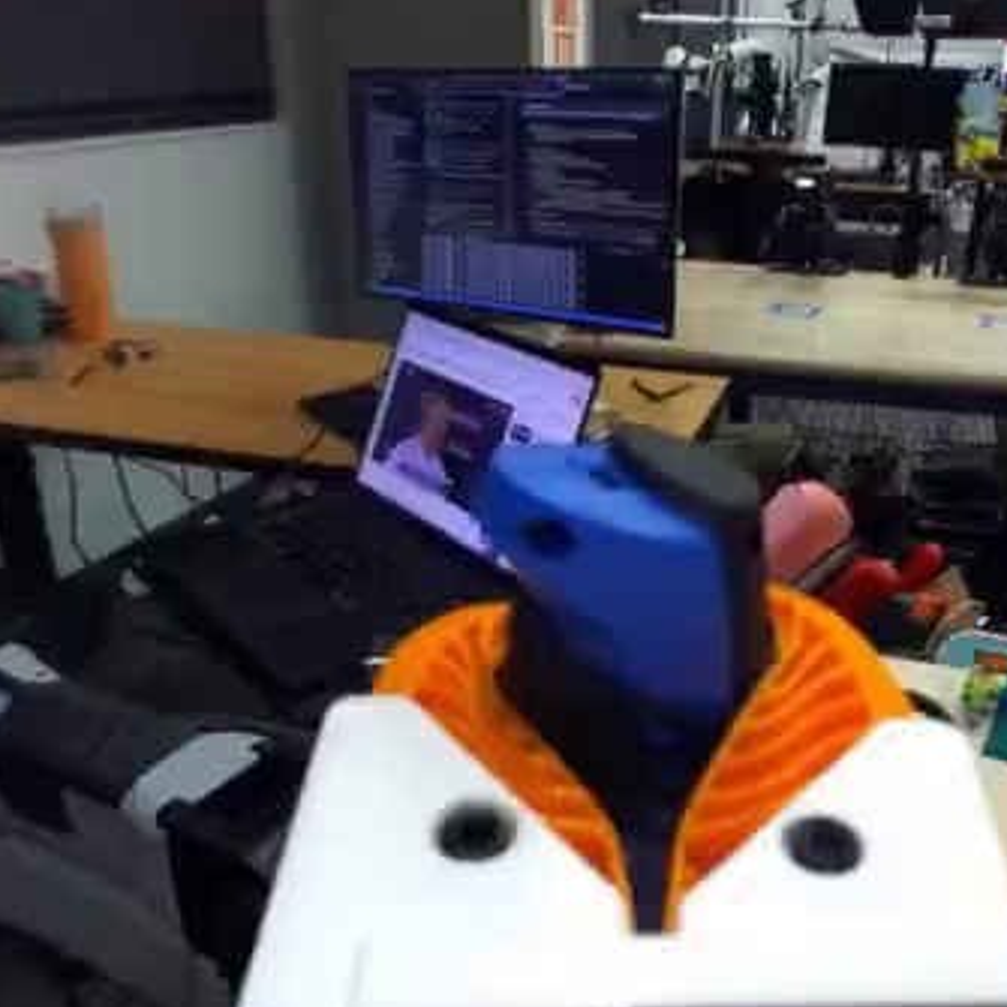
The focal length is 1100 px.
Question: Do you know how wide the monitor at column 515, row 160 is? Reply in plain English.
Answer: 0.34 m

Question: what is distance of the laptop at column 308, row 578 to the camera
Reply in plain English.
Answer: It's 1.00 m away.

